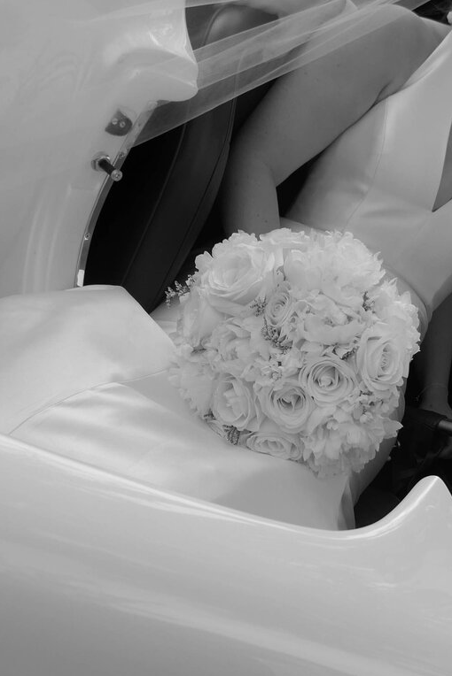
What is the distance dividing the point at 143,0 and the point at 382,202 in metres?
0.51

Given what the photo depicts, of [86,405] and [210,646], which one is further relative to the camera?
[86,405]

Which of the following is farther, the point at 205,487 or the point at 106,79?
the point at 106,79

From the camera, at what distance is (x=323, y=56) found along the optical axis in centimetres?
167

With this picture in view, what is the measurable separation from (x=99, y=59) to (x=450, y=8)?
2.63 feet

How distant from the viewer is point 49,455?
3.03 ft

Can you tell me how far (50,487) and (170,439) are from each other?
370 mm

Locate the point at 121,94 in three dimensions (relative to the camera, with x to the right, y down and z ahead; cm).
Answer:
(-13, -31, 144)

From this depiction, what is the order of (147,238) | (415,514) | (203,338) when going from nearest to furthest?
(415,514) < (203,338) < (147,238)

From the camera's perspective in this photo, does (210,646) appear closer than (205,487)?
Yes

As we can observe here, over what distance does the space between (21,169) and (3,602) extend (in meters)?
0.72

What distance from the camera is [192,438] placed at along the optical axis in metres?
1.28

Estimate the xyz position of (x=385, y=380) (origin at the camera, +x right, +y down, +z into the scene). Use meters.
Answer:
(0.18, 0.05, 1.22)

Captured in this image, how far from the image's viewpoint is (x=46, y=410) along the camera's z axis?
1247mm

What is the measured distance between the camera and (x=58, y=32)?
1.42m

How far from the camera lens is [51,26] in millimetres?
1412

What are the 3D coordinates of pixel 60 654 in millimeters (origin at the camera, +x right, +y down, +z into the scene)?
(-135, 260, 896)

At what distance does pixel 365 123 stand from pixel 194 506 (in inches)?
38.0

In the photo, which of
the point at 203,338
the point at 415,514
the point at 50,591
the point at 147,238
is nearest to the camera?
the point at 50,591

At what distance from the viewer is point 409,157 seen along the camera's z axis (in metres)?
1.75

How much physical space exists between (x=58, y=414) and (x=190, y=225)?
18.2 inches

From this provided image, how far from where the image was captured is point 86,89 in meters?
1.43

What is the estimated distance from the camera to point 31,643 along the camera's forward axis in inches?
35.0
